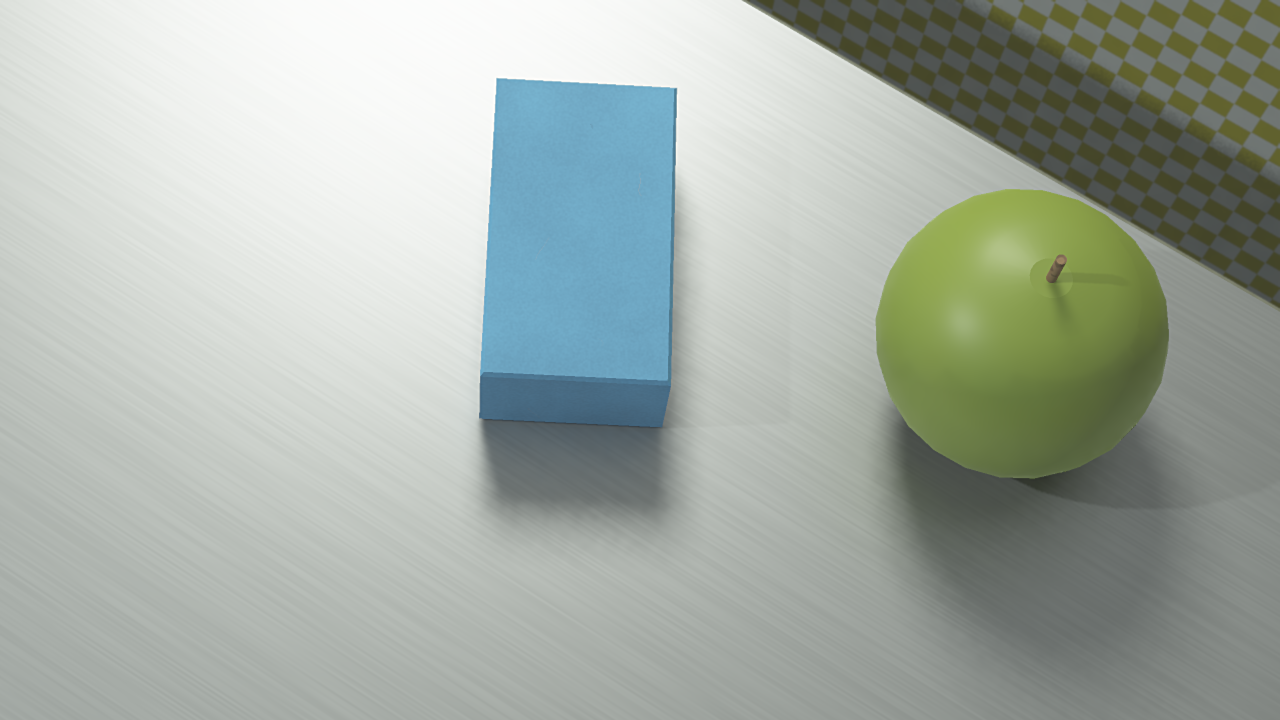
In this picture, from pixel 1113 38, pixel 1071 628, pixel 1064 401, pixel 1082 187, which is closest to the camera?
pixel 1064 401

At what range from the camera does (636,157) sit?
1.921ft

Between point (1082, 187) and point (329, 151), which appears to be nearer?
point (329, 151)

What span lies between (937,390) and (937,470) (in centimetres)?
4.7

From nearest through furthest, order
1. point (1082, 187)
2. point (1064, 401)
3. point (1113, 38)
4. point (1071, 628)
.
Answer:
1. point (1064, 401)
2. point (1071, 628)
3. point (1113, 38)
4. point (1082, 187)

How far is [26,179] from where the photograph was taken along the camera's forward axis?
60.4cm

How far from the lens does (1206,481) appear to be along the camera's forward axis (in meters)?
0.59

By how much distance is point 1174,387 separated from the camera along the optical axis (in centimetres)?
60.4

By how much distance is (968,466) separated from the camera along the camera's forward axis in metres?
0.57

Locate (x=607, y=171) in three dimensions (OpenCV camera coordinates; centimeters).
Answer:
(-0.8, -4.6, 58.4)

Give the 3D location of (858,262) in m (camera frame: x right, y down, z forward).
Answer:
(0.056, -0.025, 0.611)

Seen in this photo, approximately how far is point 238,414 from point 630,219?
10.7 cm

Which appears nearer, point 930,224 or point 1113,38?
point 930,224

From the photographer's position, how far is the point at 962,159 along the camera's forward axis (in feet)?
2.05

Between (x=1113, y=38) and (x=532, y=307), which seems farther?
(x=1113, y=38)

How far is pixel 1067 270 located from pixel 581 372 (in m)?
0.12

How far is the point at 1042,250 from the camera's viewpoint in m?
0.55

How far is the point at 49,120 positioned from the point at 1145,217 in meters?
0.65

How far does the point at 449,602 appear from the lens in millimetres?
569

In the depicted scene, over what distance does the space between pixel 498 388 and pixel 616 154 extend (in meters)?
0.07

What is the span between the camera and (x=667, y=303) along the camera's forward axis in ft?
1.87

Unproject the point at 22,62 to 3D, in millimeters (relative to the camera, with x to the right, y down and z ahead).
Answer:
(-160, -77, 617)

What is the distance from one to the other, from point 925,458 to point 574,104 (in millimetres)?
124
